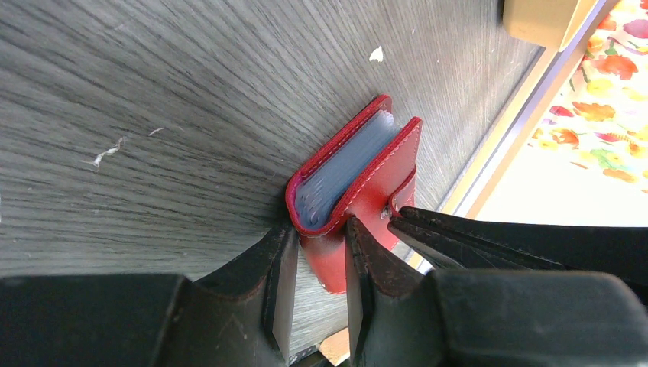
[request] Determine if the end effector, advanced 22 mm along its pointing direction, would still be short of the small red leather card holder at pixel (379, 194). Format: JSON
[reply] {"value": false}
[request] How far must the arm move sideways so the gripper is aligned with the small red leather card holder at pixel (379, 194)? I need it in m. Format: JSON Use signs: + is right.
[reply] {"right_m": 0.03}
